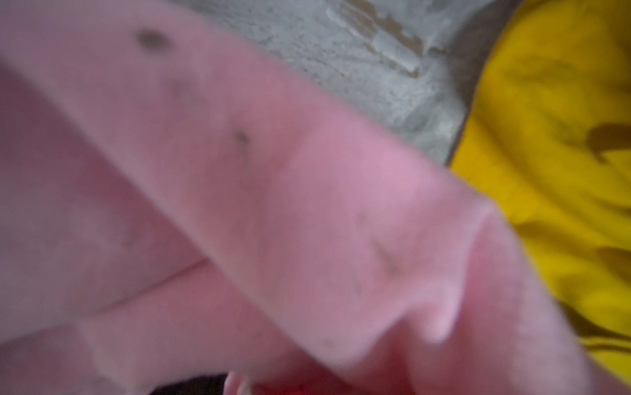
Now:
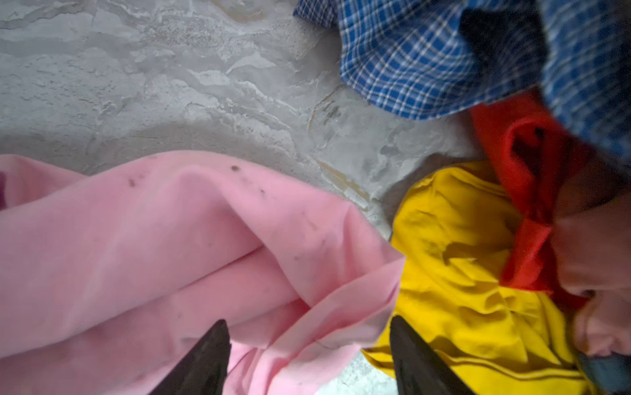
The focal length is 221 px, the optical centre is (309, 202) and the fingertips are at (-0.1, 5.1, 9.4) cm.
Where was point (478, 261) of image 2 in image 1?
out of view
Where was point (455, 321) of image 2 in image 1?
[593, 273]
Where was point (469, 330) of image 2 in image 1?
[622, 291]
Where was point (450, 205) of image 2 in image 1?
[612, 38]
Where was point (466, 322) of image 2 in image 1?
[618, 274]
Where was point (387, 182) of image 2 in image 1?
[464, 9]
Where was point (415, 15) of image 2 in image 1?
out of view
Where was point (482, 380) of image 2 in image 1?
out of view
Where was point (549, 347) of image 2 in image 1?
out of view
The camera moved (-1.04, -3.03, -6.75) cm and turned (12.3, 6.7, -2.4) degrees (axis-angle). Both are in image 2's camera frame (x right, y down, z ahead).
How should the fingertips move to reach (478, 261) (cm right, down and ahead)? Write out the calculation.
In image 1: out of view, so can't triangulate
Depth ≈ 14.8 cm
Right of the camera ≈ 11.3 cm
Down from the camera ≈ 3.7 cm
From the fingertips = (right, down, depth) - fingertips = (11.3, 3.7, 14.8) - (-0.1, 5.1, 9.4) = (11.4, -1.4, 5.4) cm
Would closing now pinch that exact spot? no
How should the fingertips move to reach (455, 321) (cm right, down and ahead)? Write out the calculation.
In image 1: (593, 273)
Lens distortion: small
With the camera's turn undone = (593, 273) rotated by (-12.3, -6.7, 2.4) degrees = (551, 328)
Parallax in x = 551 - 455 = 96 px
Pixels from centre = 551 - 309 = 242 px
Depth = (focal length * move right - pixels from centre * move ahead) / parallax = (221 * (-1.04) - 242 * (-6.75)) / 96 = (-229.84 - (-1633.5)) / 96 = 1403.66 / 96 = 14.6 cm
Right of the camera ≈ 9.7 cm
Down from the camera ≈ 7.3 cm
From the fingertips = (right, down, depth) - fingertips = (9.7, 7.3, 14.6) - (-0.1, 5.1, 9.4) = (9.8, 2.2, 5.2) cm
Would closing now pinch that exact spot? no
